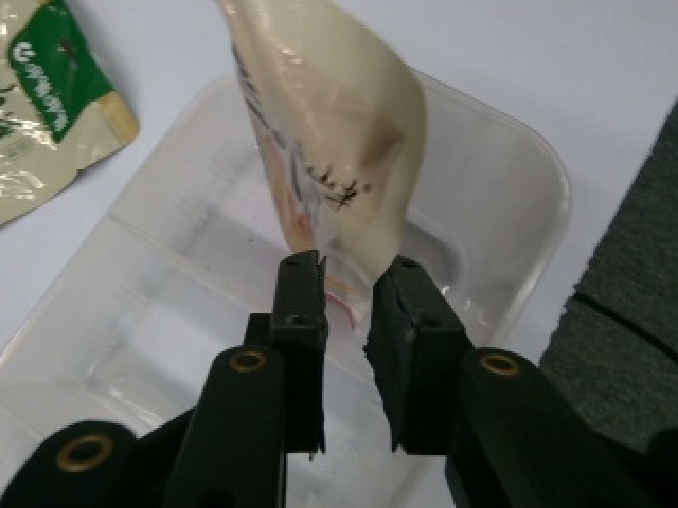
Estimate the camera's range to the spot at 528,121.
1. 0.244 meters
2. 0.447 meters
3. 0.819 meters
1
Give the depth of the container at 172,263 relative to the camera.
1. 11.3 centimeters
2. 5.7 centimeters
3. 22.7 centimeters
3
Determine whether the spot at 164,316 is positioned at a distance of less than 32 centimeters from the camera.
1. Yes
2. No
1
